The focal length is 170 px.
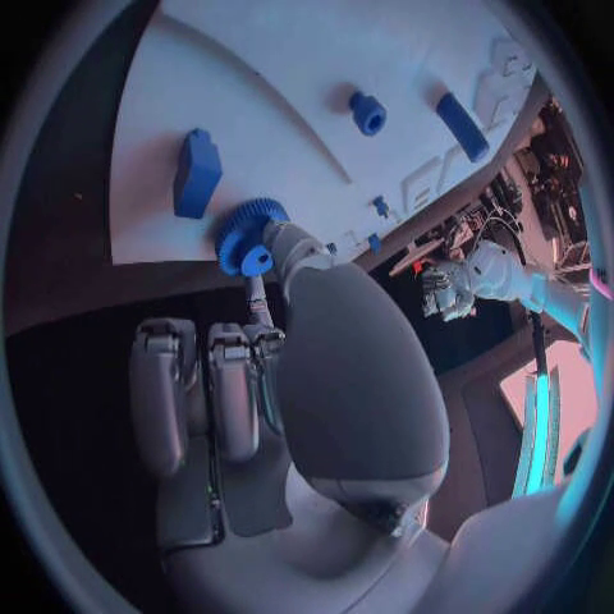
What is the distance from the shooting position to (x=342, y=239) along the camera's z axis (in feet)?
0.777

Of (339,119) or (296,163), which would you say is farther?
(296,163)

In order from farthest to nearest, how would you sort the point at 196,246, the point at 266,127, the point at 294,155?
the point at 196,246, the point at 294,155, the point at 266,127

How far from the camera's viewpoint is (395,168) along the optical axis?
130mm

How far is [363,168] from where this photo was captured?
10.8 centimetres

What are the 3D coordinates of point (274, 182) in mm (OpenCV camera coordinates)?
(-18, -61, 94)

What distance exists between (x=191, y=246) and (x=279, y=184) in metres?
0.071

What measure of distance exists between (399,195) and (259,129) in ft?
0.648

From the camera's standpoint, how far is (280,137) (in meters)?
0.069

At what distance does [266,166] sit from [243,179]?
0.046 feet

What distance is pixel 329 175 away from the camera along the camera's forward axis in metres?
0.109

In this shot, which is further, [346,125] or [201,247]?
[201,247]

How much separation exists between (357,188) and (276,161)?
0.292 feet

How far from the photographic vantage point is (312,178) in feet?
0.343

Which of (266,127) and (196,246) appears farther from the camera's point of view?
(196,246)

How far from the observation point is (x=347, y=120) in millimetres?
68

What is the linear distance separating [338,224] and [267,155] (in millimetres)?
128

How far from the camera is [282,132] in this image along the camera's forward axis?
67 mm

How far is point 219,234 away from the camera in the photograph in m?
0.109

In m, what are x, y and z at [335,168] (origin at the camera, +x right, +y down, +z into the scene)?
(0.023, -0.078, 0.105)

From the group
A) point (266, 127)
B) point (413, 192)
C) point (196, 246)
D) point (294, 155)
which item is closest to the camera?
point (266, 127)

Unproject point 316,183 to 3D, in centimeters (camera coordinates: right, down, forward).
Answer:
(1.0, -7.0, 11.1)

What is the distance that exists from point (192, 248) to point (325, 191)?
0.107 m
